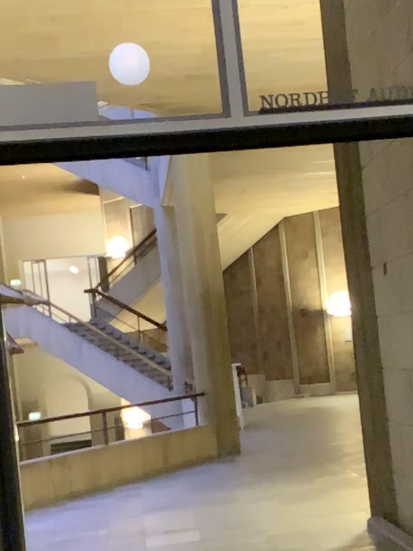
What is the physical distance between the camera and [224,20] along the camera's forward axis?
10.2 ft

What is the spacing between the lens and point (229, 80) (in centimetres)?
309

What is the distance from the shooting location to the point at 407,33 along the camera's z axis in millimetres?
4393

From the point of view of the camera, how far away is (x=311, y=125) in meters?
3.09
